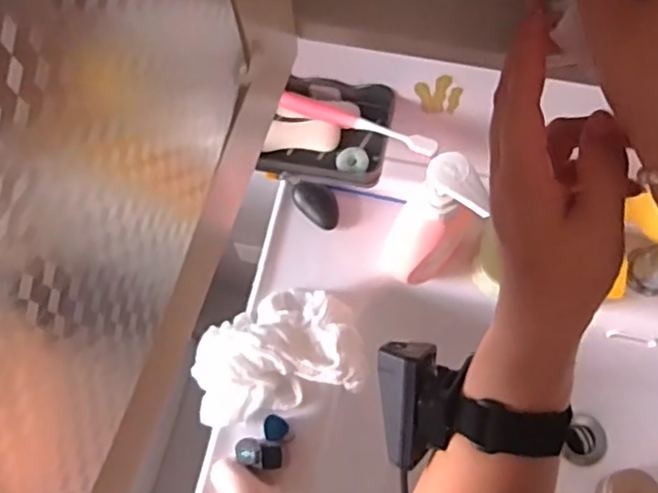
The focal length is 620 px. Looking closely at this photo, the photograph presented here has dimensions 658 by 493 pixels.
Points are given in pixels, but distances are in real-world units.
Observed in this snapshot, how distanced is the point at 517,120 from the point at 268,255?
0.41 m

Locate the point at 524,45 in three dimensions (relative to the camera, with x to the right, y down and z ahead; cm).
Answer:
(9.7, -10.0, 31.3)

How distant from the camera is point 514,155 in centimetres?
30.7

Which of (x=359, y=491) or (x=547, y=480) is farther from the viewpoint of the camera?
(x=359, y=491)

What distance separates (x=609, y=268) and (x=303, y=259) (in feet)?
1.32

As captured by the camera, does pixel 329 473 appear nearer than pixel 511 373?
No

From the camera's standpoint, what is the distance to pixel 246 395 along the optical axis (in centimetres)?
62.6

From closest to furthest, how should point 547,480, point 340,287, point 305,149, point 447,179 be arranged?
point 547,480 → point 447,179 → point 305,149 → point 340,287

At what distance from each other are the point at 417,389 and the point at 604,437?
0.51m

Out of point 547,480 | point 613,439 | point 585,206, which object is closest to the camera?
point 585,206

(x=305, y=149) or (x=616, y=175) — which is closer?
(x=616, y=175)

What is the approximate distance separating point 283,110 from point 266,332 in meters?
0.22

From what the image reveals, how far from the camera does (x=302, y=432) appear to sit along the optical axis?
0.63 meters

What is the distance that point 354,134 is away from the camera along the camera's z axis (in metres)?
0.58

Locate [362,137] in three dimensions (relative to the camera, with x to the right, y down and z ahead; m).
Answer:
(0.031, -0.101, 0.578)

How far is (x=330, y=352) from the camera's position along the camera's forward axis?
2.042 feet

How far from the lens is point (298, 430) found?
0.63 meters

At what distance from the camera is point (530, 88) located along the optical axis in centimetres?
30.9

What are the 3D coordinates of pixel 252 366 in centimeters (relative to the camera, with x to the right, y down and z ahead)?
(-7.6, 11.8, 61.1)

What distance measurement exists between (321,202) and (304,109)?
14.1cm

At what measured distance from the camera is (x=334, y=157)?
579 millimetres

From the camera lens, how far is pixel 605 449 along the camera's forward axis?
2.440 ft

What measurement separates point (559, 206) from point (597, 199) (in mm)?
18
